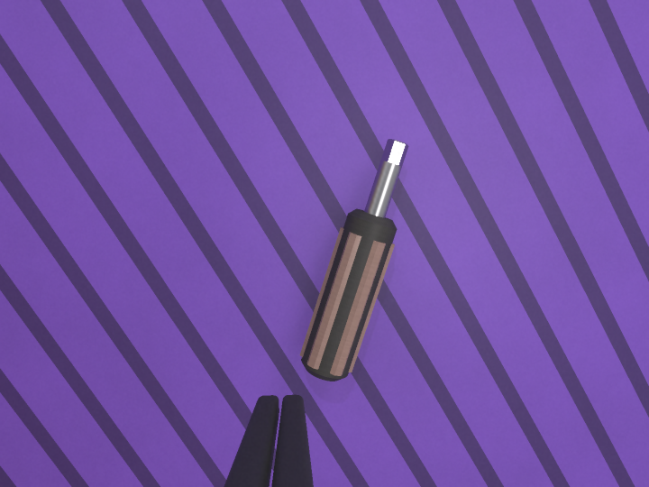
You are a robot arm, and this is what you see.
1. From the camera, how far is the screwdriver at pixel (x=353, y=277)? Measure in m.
about 0.216 m
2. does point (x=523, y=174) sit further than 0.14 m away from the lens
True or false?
true
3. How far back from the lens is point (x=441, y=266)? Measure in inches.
about 9.5 in
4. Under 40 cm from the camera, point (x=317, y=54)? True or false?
true
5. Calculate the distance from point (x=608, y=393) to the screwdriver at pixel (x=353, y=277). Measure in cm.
about 15.3 cm
